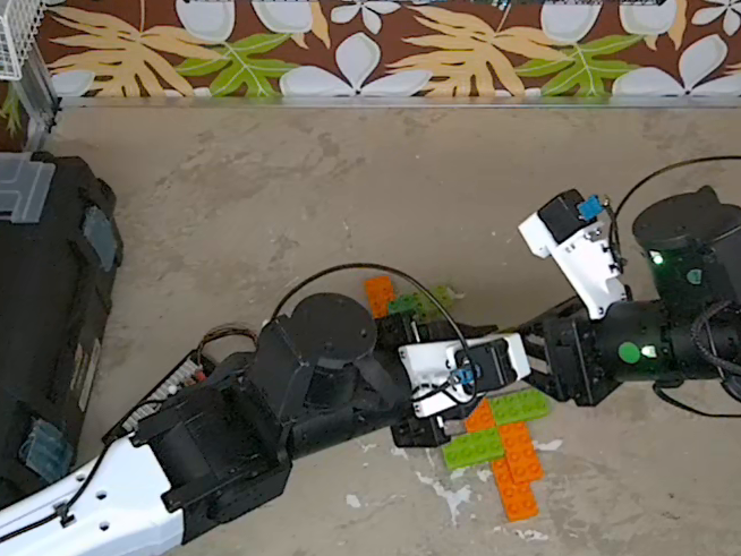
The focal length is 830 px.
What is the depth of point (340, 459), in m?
0.893
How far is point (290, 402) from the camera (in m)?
0.523
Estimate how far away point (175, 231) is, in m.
1.089
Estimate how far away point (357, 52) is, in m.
1.204
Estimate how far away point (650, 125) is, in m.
1.215
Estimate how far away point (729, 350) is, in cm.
51.2
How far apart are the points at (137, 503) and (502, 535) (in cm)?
47.6
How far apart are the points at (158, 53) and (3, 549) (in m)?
0.857
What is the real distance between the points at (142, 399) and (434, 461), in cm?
33.1
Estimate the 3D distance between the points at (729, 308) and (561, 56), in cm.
75.5
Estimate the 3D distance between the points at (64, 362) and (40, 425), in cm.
8.5
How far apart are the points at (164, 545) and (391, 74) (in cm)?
84.5
